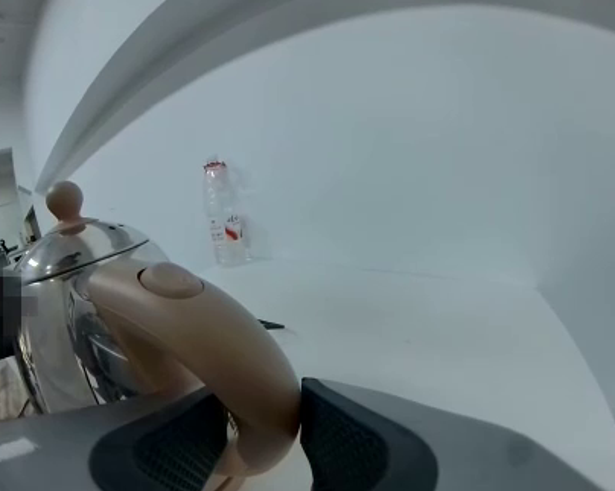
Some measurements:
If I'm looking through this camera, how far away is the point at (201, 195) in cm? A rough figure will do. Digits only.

67

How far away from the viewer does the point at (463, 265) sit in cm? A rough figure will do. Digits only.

44

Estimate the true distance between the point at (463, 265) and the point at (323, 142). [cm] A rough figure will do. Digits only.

39

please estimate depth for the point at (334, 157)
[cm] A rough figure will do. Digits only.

49

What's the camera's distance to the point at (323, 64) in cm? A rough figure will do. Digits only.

43

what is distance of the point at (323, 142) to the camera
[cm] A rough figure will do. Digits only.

48

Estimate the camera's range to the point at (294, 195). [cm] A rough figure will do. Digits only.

55

